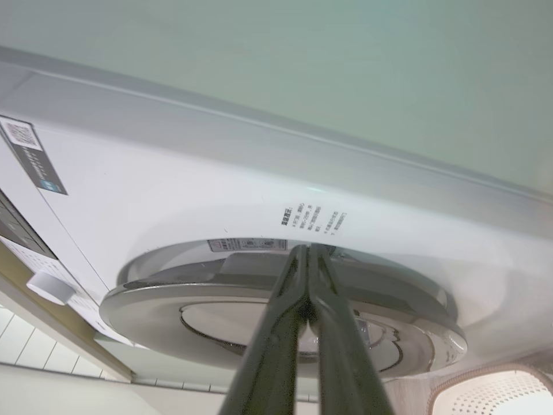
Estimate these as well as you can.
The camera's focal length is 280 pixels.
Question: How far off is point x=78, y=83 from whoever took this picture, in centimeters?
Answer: 19.7 centimeters

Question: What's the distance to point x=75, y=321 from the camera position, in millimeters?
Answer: 615 millimeters

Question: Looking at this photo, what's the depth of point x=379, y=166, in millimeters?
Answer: 198 millimeters

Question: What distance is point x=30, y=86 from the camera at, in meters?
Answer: 0.193 meters

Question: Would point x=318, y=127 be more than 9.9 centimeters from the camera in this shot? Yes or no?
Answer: yes

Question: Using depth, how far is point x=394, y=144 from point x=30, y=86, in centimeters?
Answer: 23.9 centimeters

